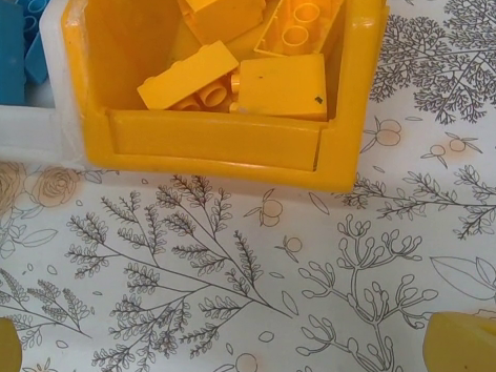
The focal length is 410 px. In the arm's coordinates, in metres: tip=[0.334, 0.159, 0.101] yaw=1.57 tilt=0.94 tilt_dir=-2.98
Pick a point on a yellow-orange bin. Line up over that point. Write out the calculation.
Yellow-orange bin: pixel (126, 33)
Spot straight below the gripper: (268, 360)
Gap right in the picture: about -0.049 m
Gap up in the picture: about 0.141 m
Picture right, in the arm's axes = (cos(yaw), sin(yaw)) = (cos(1.57), sin(1.57)) = (0.001, 1.000)
Picture up, in the arm's axes = (-sin(yaw), cos(yaw)) = (-1.000, 0.001)
Move = gap right * picture right + gap up * picture up = -0.049 * (0.001, 1.000) + 0.141 * (-1.000, 0.001) = (-0.141, -0.049) m
Target = tip + move = (0.334, 0.159) + (-0.141, -0.049) = (0.193, 0.110) m
Length of the move = sqrt((-0.141)^2 + (-0.049)^2) = 0.149 m
Lined up before moving (within 0.02 m)? 0.149 >= 0.02, so no
